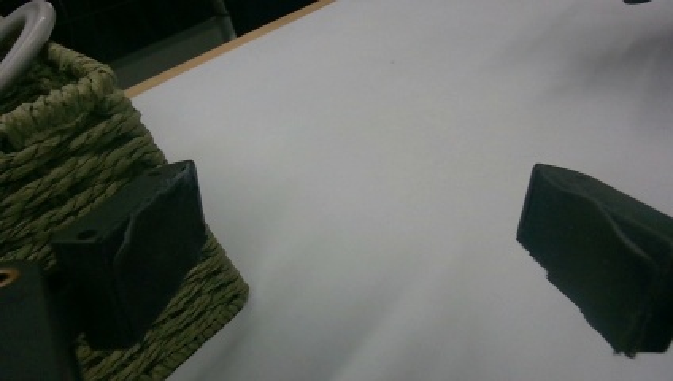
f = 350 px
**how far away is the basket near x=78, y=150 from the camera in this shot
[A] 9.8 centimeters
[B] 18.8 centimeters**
[A]

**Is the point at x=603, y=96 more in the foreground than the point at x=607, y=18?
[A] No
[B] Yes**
[B]

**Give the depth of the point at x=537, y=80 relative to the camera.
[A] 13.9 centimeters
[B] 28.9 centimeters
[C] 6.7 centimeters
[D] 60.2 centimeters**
[B]

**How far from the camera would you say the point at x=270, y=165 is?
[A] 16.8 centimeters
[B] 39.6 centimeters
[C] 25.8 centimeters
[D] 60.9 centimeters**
[C]

